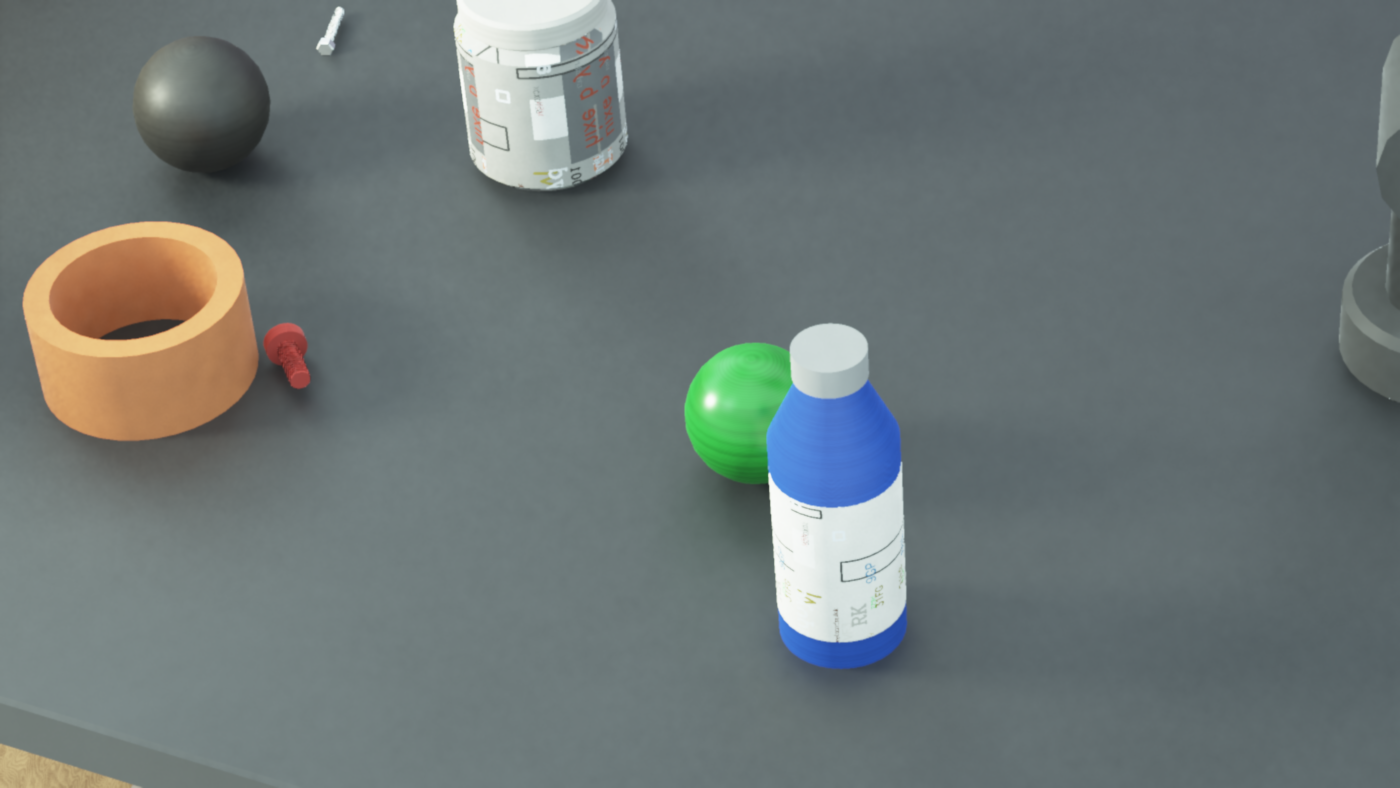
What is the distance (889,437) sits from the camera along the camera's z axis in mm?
1346

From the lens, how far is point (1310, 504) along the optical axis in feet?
4.793

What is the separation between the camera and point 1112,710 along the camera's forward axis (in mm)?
1374

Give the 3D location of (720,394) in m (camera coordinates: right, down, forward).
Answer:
(0.009, 0.000, 1.458)

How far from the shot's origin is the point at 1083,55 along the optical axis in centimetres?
173.0

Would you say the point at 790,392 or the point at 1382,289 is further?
the point at 1382,289

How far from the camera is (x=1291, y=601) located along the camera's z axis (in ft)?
4.645

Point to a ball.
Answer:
(738, 409)

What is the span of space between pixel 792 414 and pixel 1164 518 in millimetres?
205

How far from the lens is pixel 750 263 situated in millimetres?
1615

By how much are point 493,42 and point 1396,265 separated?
43.1cm

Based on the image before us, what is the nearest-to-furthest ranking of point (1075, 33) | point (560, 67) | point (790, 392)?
point (790, 392)
point (560, 67)
point (1075, 33)

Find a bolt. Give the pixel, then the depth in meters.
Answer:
[288, 352], 1.563 meters

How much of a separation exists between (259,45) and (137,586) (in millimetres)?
411

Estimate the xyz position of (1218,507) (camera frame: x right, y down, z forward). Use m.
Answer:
(0.220, 0.048, 1.463)

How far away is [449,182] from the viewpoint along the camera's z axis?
1681 mm

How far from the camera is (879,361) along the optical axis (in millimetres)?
1553

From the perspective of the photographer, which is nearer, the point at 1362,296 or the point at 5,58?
the point at 1362,296

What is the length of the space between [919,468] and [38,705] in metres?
0.387
